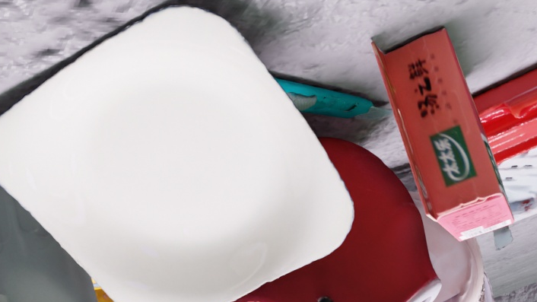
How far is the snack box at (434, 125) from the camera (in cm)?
45.0
